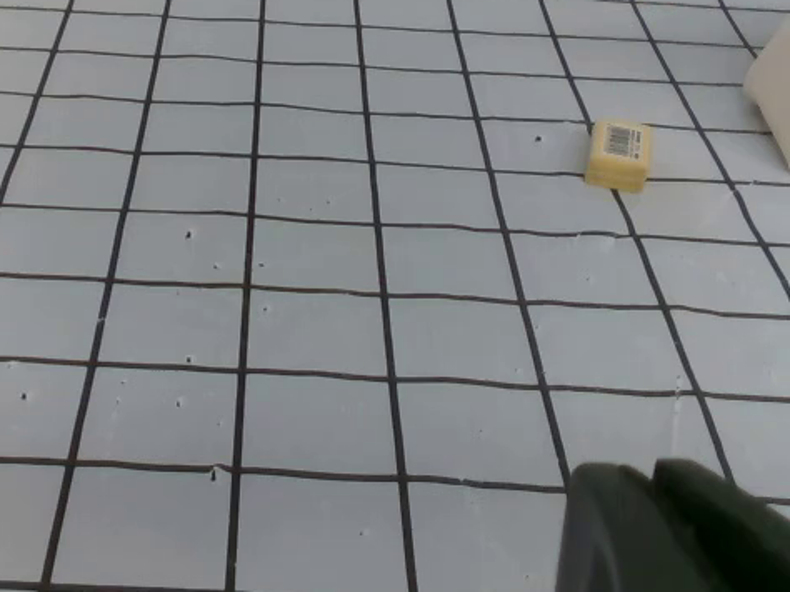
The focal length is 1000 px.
Width of the eraser at (620, 144) please.
21 mm
